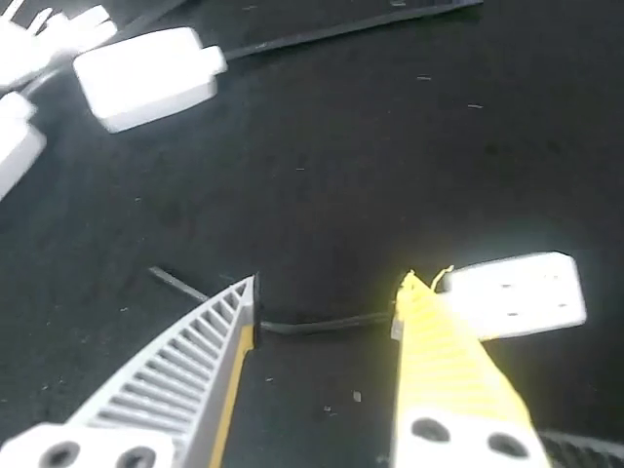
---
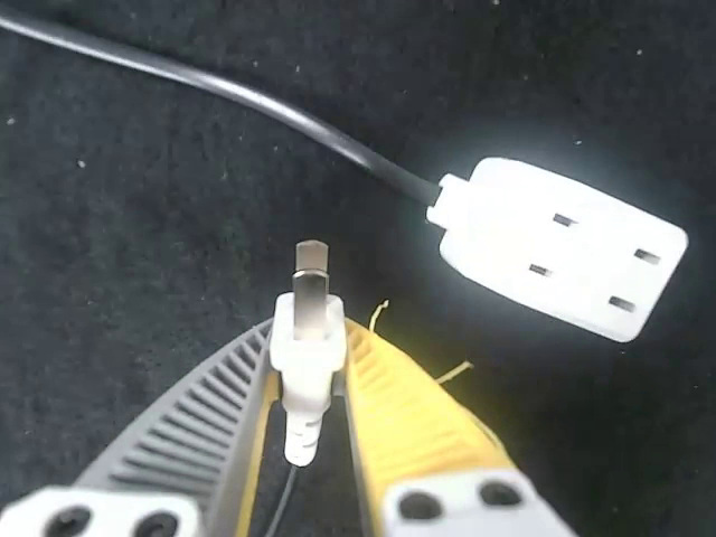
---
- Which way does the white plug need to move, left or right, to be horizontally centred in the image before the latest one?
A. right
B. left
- A
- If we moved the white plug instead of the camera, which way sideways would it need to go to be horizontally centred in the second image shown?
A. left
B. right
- A
